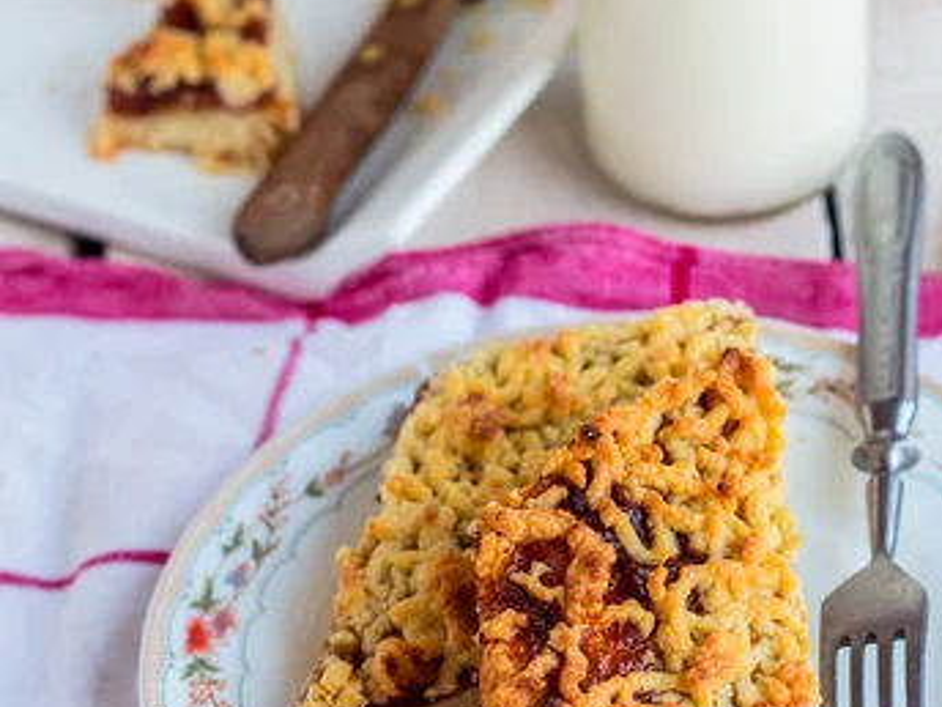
A straight line from the metal fork located at (883, 467) to the baked pastry located at (642, 650) would be 8.6 centimetres long.
Between the knife with wooden handle located at (392, 53) and the fork handle located at (888, 283), the nearer to the camera turns out to be the fork handle.
The distance between the lens and the baked pastry located at (642, 650) is 62.7 centimetres.
From the lens, the metal fork is about 69.0 centimetres away.
The fork handle located at (888, 283) and the knife with wooden handle located at (392, 53) sit about 16.9 centimetres from each other.
The distance from the camera to the point at (360, 332) is 77.4 centimetres.
The point at (360, 332) and the point at (423, 513) are 10.9 centimetres apart.
